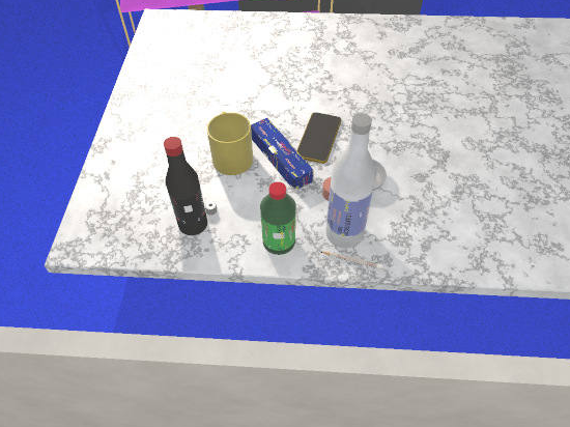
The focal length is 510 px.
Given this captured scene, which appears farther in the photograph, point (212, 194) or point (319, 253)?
point (212, 194)

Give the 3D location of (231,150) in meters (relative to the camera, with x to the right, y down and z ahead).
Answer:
(-0.110, -0.130, 1.061)

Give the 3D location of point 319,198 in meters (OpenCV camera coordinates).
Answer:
(0.073, -0.032, 1.081)

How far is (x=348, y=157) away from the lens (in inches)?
32.98

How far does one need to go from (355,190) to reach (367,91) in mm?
504

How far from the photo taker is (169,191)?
928mm

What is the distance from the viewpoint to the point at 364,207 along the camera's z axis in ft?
2.998

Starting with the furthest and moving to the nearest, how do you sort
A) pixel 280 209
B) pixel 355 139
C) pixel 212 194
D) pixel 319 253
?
pixel 212 194 → pixel 319 253 → pixel 280 209 → pixel 355 139

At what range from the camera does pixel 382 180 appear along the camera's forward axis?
1.085 metres

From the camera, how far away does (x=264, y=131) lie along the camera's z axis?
114.6 centimetres

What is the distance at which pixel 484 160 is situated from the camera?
45.02 inches

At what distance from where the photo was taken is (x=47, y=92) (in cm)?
238.4

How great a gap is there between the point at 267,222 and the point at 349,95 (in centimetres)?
50.6

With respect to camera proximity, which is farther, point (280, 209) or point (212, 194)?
point (212, 194)

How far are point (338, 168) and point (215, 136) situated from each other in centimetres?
36.7

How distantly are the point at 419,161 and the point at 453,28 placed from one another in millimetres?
527

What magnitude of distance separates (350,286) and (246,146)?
0.360 m

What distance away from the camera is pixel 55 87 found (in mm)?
2406

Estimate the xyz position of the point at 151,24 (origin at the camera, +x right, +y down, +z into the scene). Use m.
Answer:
(-0.381, -0.540, 1.467)

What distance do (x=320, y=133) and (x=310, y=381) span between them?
2.817 ft

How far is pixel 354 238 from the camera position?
986 mm

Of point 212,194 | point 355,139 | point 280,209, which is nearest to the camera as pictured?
point 355,139
